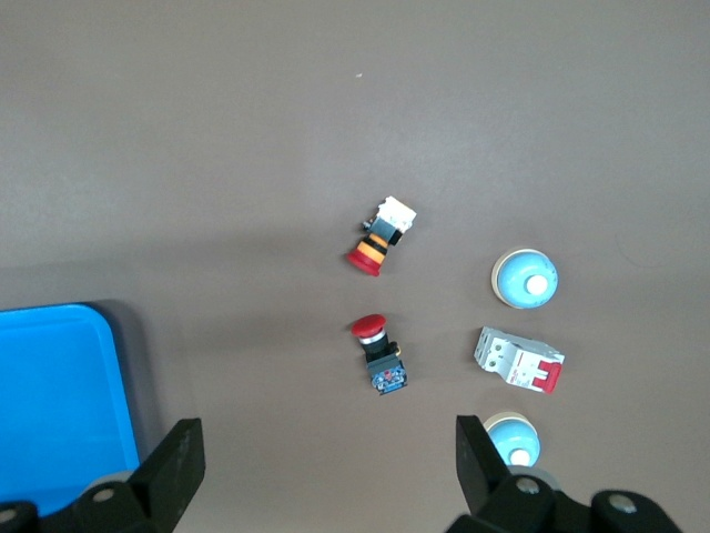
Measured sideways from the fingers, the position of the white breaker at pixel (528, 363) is 17.7 cm right.
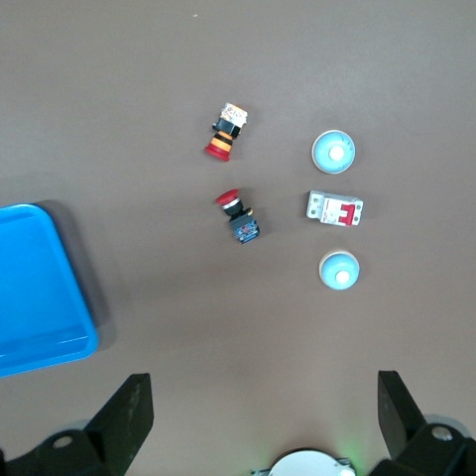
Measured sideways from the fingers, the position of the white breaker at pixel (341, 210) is 8.7 cm right.
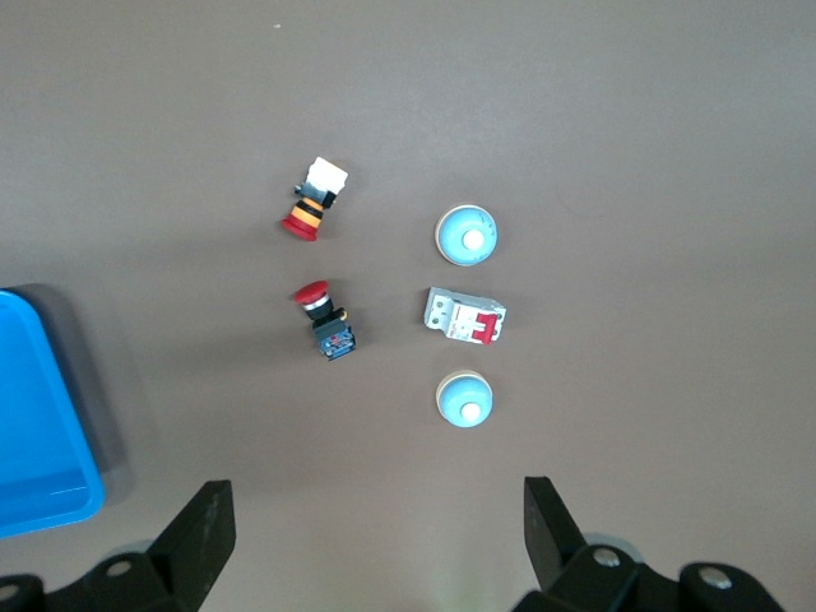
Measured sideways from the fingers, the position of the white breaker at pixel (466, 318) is 6.8 cm right.
